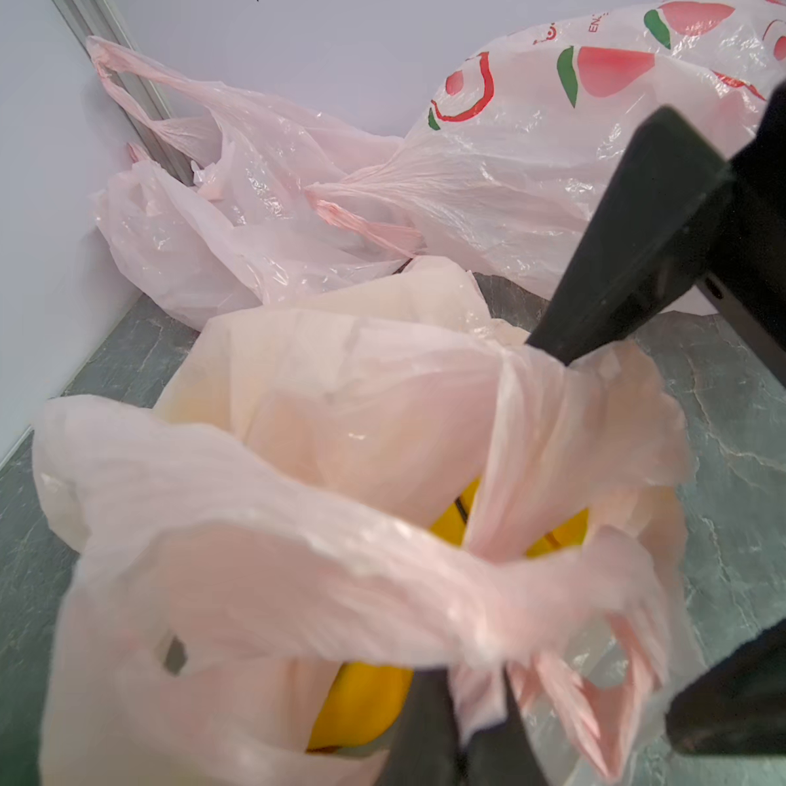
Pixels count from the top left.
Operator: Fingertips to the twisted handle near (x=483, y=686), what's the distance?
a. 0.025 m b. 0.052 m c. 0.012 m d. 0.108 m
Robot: a. 0.025 m
